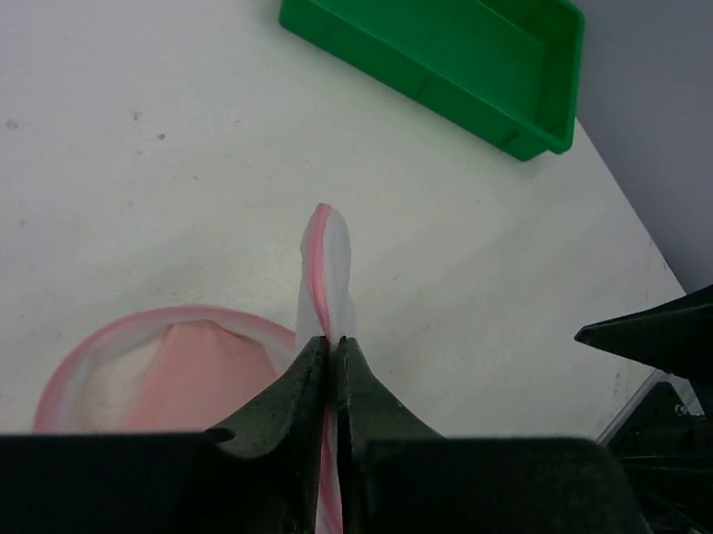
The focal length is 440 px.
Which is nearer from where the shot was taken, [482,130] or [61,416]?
[61,416]

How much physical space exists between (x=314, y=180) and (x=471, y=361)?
0.24 meters

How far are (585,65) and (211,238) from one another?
59.2 cm

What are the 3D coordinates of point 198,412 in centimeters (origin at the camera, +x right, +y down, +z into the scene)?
(-12.7, 10.9, 33.3)

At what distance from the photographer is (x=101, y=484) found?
0.102ft

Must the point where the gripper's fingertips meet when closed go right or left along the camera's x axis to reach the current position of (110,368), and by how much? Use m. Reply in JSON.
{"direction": "left", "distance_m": 0.181}

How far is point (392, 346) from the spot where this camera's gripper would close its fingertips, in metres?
0.28

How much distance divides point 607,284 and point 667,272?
133 mm

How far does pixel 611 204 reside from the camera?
602mm

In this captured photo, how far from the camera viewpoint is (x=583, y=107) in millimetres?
660

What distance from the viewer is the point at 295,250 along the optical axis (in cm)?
40.4

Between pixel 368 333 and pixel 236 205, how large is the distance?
0.17 metres

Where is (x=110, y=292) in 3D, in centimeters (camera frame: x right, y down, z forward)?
(-19.7, 1.7, 33.6)

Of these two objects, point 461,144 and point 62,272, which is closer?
point 62,272

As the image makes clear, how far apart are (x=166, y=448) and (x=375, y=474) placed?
16mm

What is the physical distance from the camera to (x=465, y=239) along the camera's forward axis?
1.590ft

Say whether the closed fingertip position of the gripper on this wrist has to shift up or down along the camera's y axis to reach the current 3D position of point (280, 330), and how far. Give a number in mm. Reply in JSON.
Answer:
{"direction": "down", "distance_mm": 28}

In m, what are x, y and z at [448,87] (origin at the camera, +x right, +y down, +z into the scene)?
(0.092, -0.199, 0.468)

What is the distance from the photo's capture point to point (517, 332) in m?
0.48

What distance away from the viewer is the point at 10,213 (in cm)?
32.4

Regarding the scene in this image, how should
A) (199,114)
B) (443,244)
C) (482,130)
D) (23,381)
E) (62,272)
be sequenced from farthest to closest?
1. (482,130)
2. (443,244)
3. (199,114)
4. (62,272)
5. (23,381)

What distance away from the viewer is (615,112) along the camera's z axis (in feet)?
2.06

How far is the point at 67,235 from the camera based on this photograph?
0.34 meters

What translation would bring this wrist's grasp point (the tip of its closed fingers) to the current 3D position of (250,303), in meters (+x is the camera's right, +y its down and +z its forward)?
(-0.090, 0.004, 0.227)

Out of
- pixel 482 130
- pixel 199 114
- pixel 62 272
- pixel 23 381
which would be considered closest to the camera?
pixel 23 381

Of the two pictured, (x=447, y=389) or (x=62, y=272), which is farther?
(x=447, y=389)

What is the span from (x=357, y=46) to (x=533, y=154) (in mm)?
244
